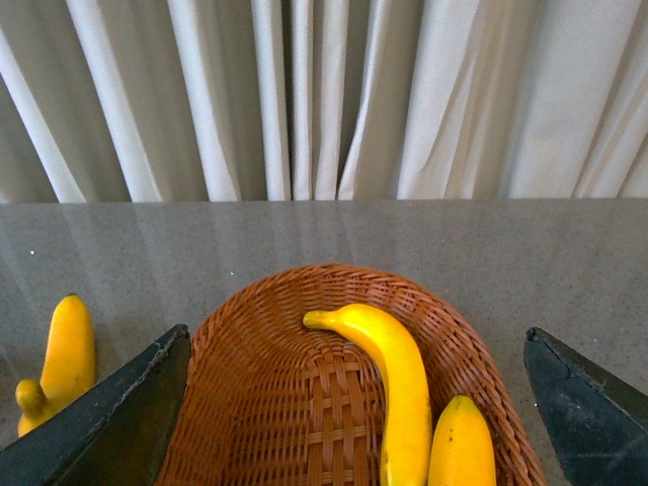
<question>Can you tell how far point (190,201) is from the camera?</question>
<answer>about 69.7 cm</answer>
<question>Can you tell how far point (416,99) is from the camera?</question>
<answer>about 55.9 cm</answer>
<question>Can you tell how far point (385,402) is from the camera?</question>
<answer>about 32.1 cm</answer>
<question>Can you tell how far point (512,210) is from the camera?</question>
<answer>about 62.0 cm</answer>
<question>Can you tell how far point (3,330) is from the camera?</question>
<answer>about 41.9 cm</answer>
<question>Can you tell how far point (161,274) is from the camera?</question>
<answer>about 49.6 cm</answer>
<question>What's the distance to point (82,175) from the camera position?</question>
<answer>about 64.4 cm</answer>
